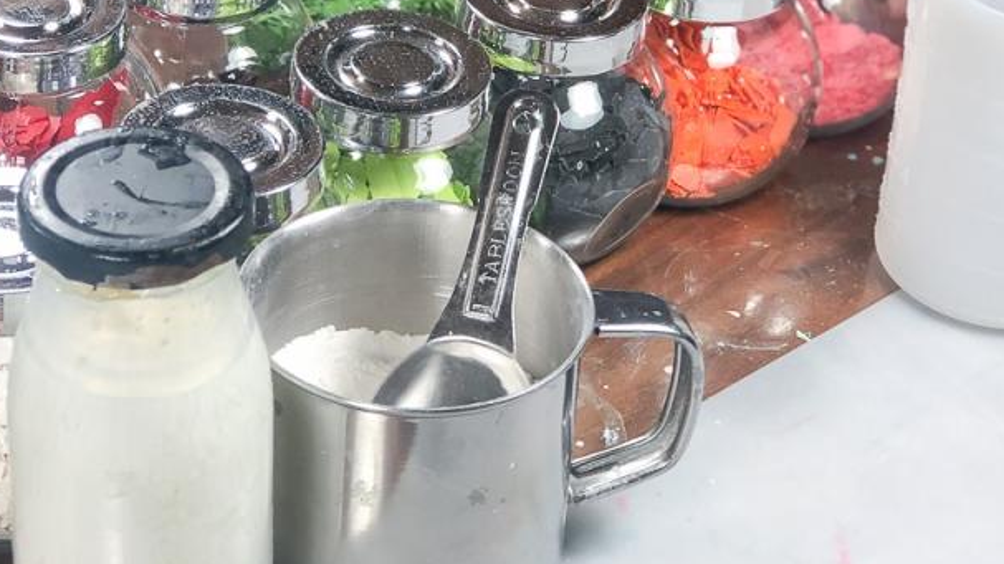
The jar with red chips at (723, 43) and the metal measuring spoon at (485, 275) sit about 14.0 centimetres from each other.
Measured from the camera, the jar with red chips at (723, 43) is 80.0 centimetres away.
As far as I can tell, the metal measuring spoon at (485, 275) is 68.5 centimetres from the camera.
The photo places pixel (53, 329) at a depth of 60.8 centimetres.
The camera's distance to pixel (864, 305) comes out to 79.4 centimetres.
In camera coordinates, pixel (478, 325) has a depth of 68.1 centimetres.
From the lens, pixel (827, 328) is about 78.5 centimetres away.
